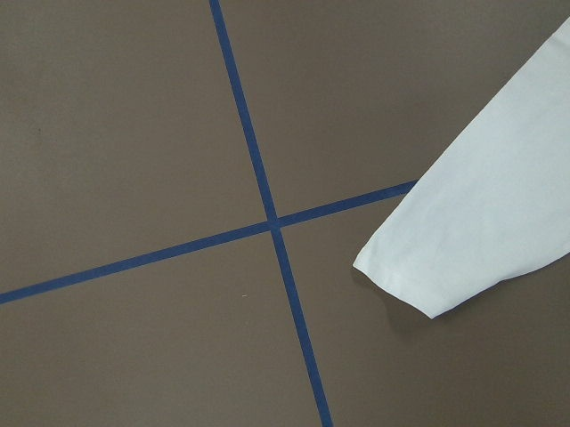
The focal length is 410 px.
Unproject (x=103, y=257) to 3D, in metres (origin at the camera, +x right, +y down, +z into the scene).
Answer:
(-0.181, 0.041, 0.413)

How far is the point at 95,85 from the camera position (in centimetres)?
42.8

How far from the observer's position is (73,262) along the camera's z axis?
0.41 metres

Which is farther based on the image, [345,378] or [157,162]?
[157,162]

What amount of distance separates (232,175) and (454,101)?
0.23 m

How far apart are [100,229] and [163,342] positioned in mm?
129

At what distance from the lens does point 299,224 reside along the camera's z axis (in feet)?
1.33

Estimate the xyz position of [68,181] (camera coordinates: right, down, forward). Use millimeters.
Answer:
(-221, -36, 421)

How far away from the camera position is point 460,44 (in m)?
0.41

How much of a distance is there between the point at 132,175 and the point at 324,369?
0.27 meters

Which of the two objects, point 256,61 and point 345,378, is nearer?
point 345,378

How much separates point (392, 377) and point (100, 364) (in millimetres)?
282

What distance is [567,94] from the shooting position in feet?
1.31

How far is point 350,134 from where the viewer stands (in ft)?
1.34

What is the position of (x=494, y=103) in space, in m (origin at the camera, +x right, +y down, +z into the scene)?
(0.204, -0.110, 0.403)

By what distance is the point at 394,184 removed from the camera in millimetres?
403

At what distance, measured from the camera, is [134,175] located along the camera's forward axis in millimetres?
418

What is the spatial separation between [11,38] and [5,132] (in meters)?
0.10

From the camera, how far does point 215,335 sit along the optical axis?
40.1cm

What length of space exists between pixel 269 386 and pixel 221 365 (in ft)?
0.17
